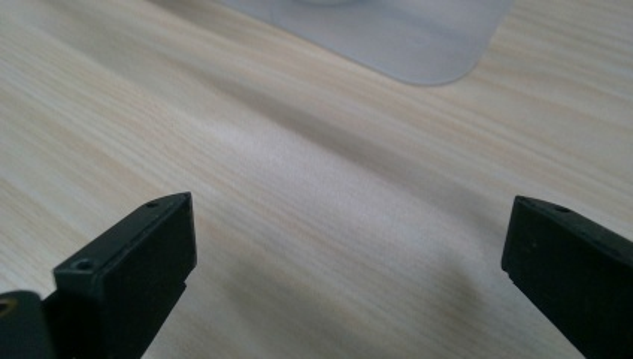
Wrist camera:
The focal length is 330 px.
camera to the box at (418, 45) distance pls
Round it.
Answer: 6 inches.
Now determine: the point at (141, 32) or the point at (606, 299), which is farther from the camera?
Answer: The point at (141, 32).
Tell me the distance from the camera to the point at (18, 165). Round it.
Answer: 5 inches.
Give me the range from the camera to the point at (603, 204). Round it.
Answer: 5 inches.
